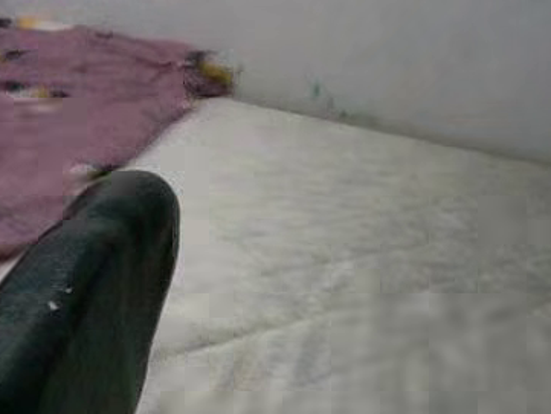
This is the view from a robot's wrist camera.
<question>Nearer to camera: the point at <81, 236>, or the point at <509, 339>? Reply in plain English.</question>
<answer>Of the point at <81, 236> and the point at <509, 339>, the one in front from the camera's view is the point at <81, 236>.</answer>
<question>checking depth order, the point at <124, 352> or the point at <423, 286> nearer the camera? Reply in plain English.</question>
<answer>Weighing the point at <124, 352> against the point at <423, 286> for camera distance, the nearer is the point at <124, 352>.</answer>
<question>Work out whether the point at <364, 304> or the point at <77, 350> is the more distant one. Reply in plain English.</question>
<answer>Of the point at <364, 304> and the point at <77, 350>, the more distant from the viewpoint is the point at <364, 304>.</answer>
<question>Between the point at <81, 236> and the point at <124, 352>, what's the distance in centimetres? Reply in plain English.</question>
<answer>The vector from the point at <81, 236> to the point at <124, 352> has a length of 1.7 cm.</answer>
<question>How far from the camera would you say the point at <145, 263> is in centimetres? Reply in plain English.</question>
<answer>The range from the camera to the point at <145, 263> is 8.9 cm.</answer>
